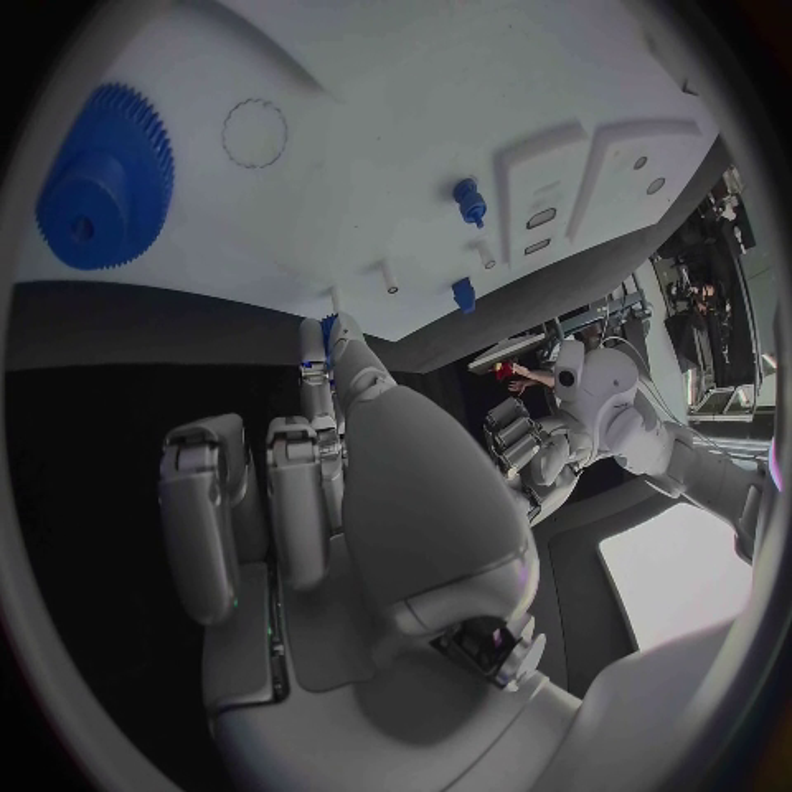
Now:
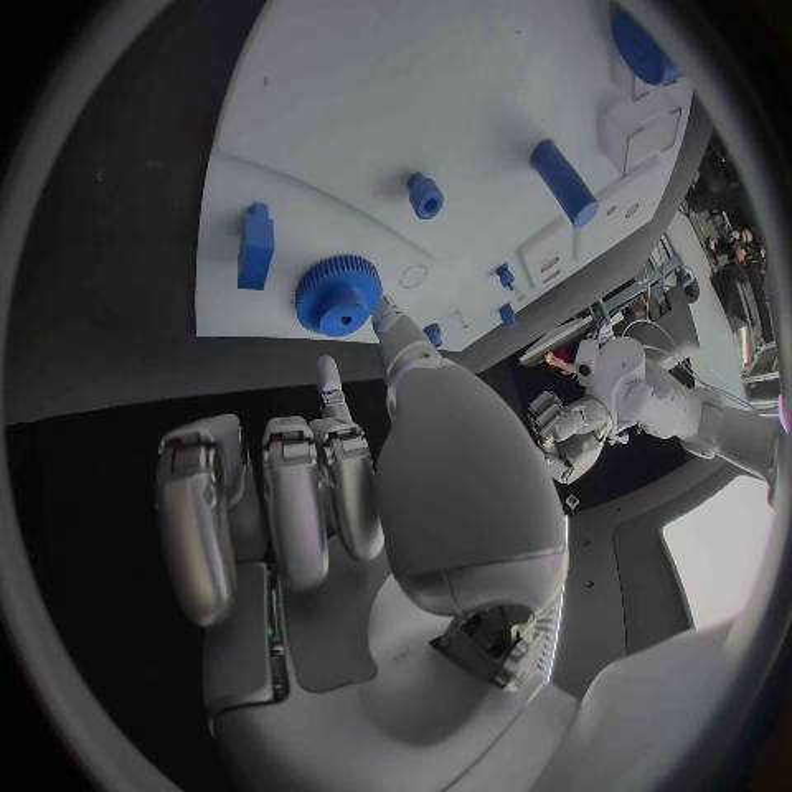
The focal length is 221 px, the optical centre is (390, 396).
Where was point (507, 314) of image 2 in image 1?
[464, 294]
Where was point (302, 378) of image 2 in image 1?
[147, 353]
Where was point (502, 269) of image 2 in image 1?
[466, 189]
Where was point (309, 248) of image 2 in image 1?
out of view
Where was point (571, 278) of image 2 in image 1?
[551, 270]
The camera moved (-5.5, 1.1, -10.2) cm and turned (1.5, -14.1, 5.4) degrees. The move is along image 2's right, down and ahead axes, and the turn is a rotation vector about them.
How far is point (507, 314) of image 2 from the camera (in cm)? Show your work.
In image 1: (464, 294)
Lens distortion: too large to triangulate
Estimated depth ~ 27.2 cm
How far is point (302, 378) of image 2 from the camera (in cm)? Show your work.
In image 1: (147, 353)
Lens distortion: too large to triangulate
Estimated depth ~ 25.9 cm
